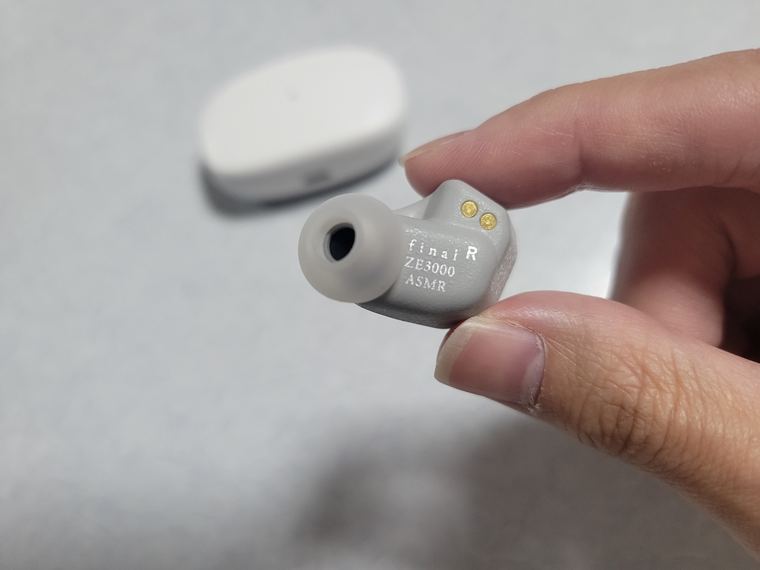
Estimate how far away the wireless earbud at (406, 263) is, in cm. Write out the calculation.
Opposite edges: (298, 253), (516, 253)
Actual span ~ 2.8 cm
Apparent span = 516 - 298 = 218 px
Focal length ~ 570 px
Depth = focal length * actual span / apparent span = 570 * 2.8 / 218 = 7.3 cm
